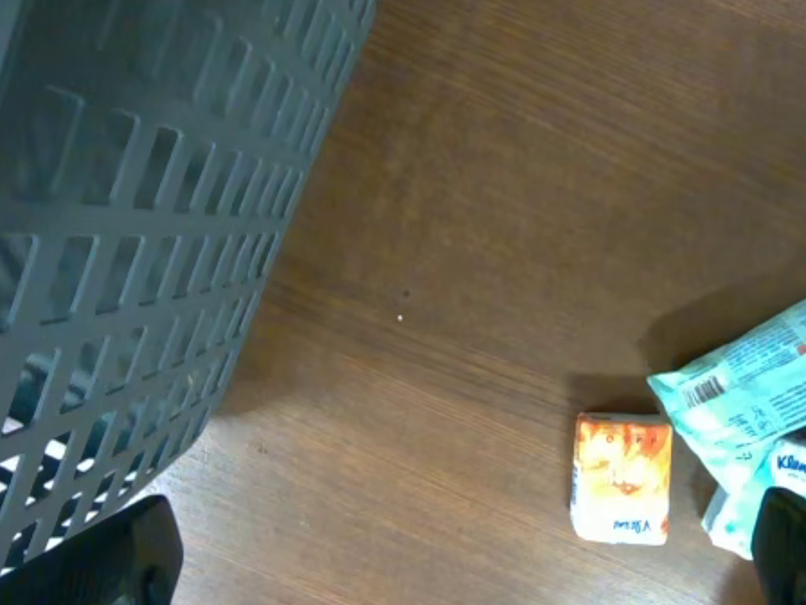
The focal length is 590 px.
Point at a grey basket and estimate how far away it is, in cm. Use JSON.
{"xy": [112, 116], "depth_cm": 15.9}
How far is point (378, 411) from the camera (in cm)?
38.3
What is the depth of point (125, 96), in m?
0.16
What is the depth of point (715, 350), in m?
0.34
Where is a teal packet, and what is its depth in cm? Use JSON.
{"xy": [803, 370], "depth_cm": 31.8}
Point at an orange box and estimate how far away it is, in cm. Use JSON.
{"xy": [623, 443], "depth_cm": 34.3}
